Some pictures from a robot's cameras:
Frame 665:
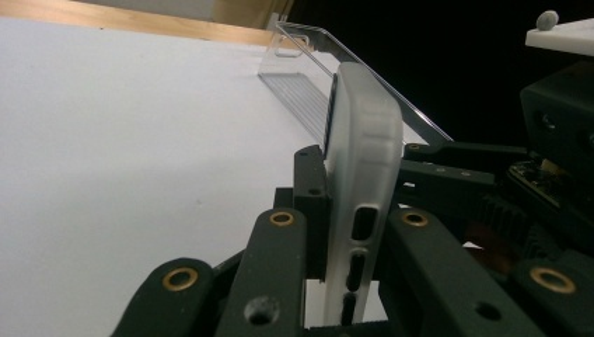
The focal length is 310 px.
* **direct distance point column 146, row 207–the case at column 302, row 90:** 27.5 cm
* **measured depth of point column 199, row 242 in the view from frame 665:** 21.0 cm
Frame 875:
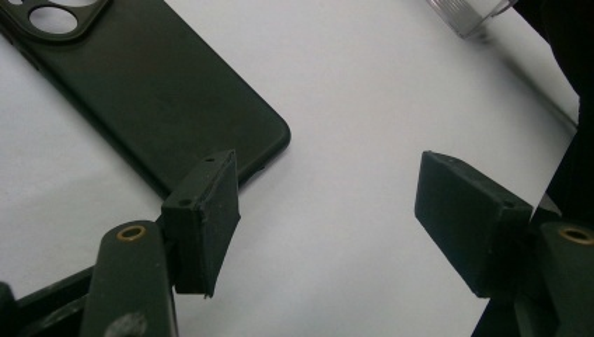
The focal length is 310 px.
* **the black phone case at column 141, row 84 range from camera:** 14.7 cm
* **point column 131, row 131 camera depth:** 13.6 cm
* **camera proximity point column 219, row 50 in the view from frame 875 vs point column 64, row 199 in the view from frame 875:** point column 64, row 199 in the view from frame 875
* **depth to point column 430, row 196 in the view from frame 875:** 9.8 cm
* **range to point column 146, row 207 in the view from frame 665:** 21.1 cm
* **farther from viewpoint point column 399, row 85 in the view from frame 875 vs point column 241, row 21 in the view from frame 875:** point column 399, row 85 in the view from frame 875
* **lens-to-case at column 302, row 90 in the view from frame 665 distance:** 42.3 cm
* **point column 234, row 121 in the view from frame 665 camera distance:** 32.1 cm
